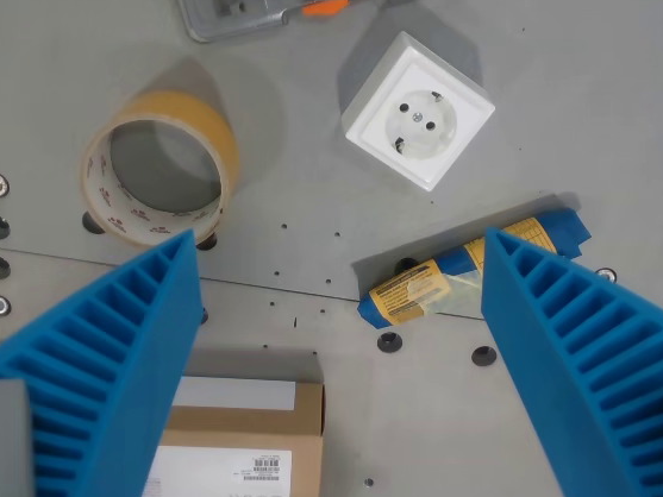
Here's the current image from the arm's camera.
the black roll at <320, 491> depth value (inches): no black roll visible
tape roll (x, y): <158, 165>
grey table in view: yep
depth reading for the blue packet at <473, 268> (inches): 18
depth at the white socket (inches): 16
